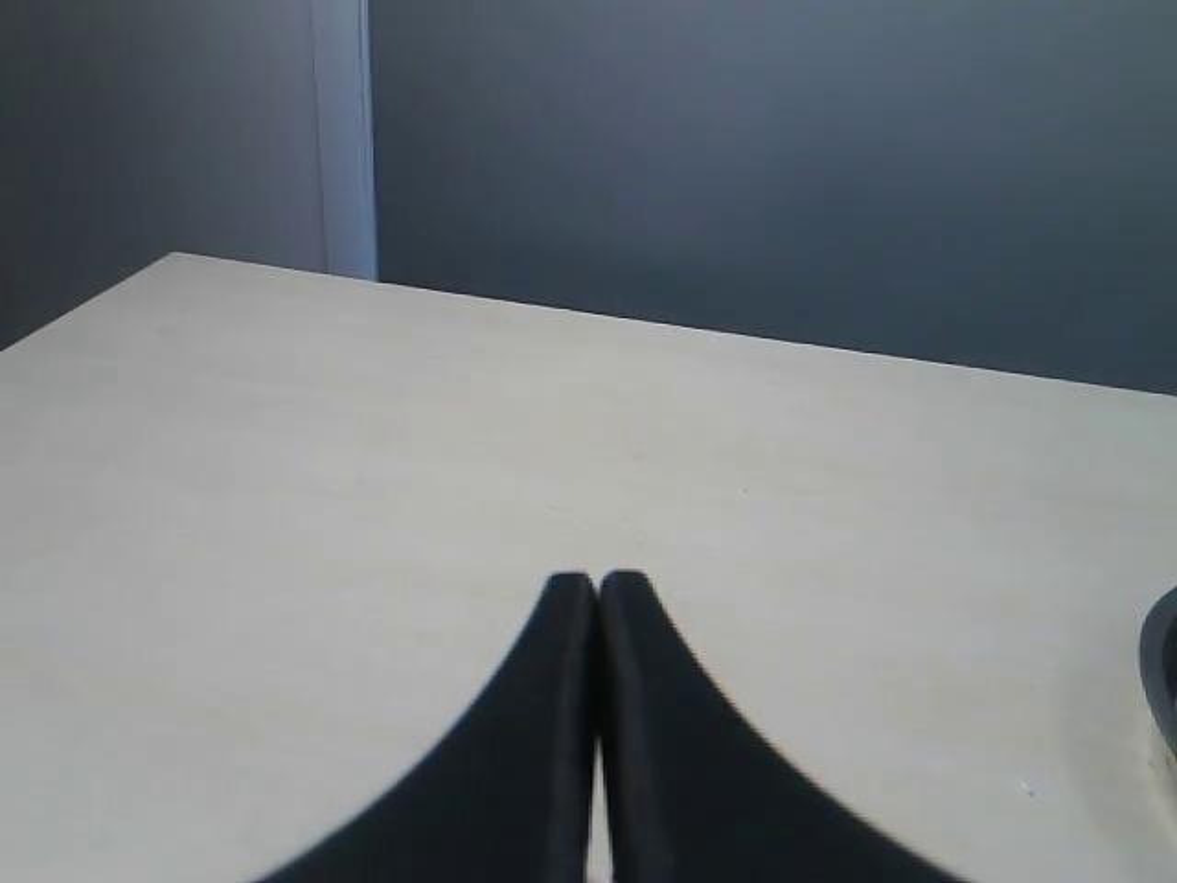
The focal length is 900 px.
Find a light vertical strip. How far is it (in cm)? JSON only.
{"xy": [344, 138], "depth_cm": 88.3}
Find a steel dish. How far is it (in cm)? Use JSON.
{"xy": [1163, 665], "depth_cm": 34.3}
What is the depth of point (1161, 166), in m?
0.860
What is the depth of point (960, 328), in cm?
95.4
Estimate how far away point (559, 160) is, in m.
0.917
